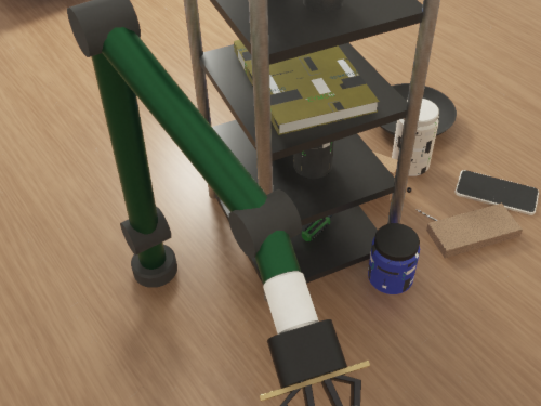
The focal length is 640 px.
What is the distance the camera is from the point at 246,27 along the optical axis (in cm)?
80.8

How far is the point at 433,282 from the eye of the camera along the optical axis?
114.2 cm

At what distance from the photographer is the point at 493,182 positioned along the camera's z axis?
4.255 feet

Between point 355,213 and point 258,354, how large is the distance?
34.6 cm

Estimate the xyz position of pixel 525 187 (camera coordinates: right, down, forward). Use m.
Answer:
(0.515, -0.031, 1.284)

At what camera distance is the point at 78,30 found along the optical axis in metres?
0.746

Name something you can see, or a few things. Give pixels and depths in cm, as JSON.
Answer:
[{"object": "screwdriver", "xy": [315, 228], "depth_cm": 118.4}, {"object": "book", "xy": [313, 89], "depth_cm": 94.9}, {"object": "phone", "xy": [497, 192], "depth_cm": 127.8}]

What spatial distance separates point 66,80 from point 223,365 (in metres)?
0.894

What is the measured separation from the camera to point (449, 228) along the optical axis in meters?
1.196

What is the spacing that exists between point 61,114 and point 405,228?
863 mm

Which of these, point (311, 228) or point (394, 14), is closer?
point (394, 14)

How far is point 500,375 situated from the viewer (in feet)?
3.337

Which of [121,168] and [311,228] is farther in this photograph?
[311,228]

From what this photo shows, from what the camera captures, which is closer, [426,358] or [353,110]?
[353,110]

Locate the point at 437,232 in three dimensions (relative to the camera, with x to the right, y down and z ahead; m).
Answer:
(0.312, 0.054, 1.191)

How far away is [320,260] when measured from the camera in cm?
116.3

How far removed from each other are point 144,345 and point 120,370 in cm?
5.5

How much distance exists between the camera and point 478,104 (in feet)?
4.867
